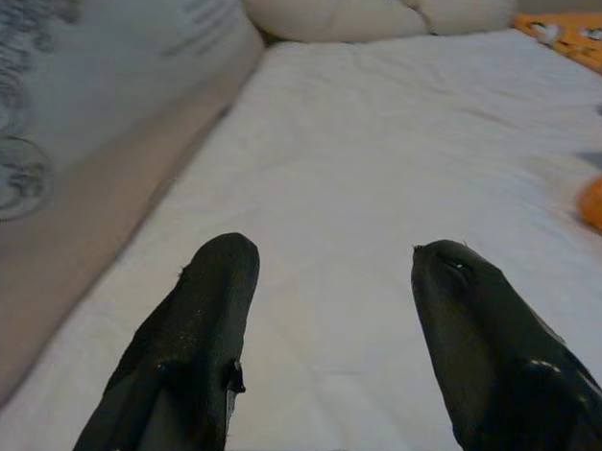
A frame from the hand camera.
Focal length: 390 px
### distance from camera to the spot at [27, 354]? Reply in plain English.
The spot at [27, 354] lies at roughly 28.5 centimeters from the camera.

### Which is closer: the spot at [10, 315], the spot at [396, 200]? Reply in plain English.
Checking the spot at [10, 315] against the spot at [396, 200], the one with less depth is the spot at [10, 315].

### Give an estimate of the distance between the spot at [418, 232] and the spot at [212, 243]. Reply in plain English.
The spot at [212, 243] lies at a distance from the spot at [418, 232] of about 34.2 centimeters.

